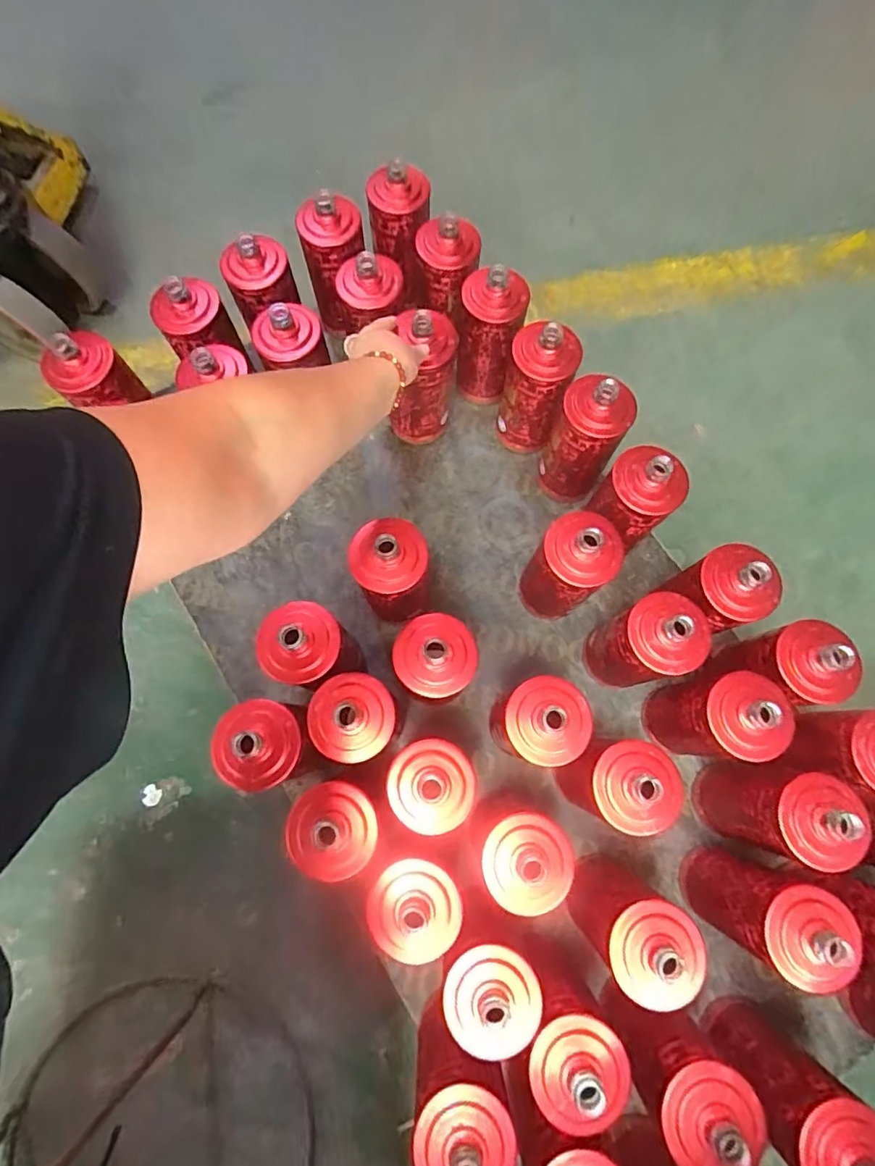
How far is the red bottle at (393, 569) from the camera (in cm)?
63.4
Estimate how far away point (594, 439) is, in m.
0.644
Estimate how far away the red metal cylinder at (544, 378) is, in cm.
70.6
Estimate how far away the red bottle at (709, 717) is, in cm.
58.9
